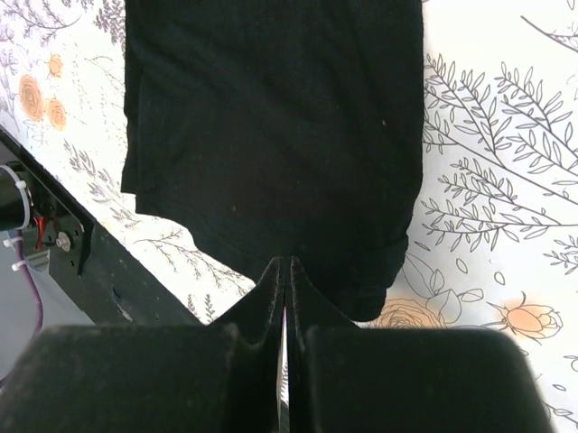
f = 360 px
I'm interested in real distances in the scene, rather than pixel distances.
- Determine the distance from pixel (258, 59) to pixel (530, 242). Roughly is fine. Reply in plain English.
- The real-world distance between pixel (258, 59) and pixel (530, 242) is approximately 15 centimetres.
- Can you tell how far pixel (477, 112) is from the camera? Roughly is fine. Reply in plain English.
- Measured from the camera, pixel (477, 112) is 14 centimetres away.
- Now find how far pixel (179, 174) is from pixel (349, 266). Roughly is fine. Reply in plain English.
- The direct distance between pixel (349, 266) and pixel (179, 174) works out to 12 centimetres.
- depth from camera for pixel (258, 59)
Roughly is fine. Reply in plain English.
- Pixel (258, 59) sits 18 centimetres from the camera.
- distance from camera to pixel (179, 174)? Roughly is fine. Reply in plain English.
- Pixel (179, 174) has a depth from the camera of 23 centimetres.
- Estimate the true distance between pixel (179, 119) and pixel (477, 112). Roughly is fine. Reply in plain English.
- The real-world distance between pixel (179, 119) and pixel (477, 112) is approximately 16 centimetres.
- For this image, determine the depth of pixel (179, 119). Roughly is fine. Reply in plain English.
- The depth of pixel (179, 119) is 22 centimetres.
- Can you tell if pixel (349, 266) is closer to the camera than pixel (530, 242)?
- no
